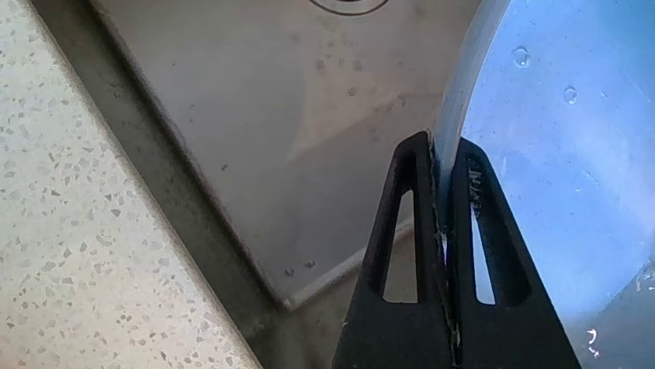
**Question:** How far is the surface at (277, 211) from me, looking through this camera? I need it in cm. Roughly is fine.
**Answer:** 47 cm

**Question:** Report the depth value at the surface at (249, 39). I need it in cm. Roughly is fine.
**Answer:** 49 cm

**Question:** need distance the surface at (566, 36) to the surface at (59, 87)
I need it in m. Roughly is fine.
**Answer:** 0.23 m

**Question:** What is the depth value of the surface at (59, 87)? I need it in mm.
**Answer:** 258 mm

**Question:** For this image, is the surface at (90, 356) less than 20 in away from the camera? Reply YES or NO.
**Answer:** YES

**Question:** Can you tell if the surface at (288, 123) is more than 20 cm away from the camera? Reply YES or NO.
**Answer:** YES

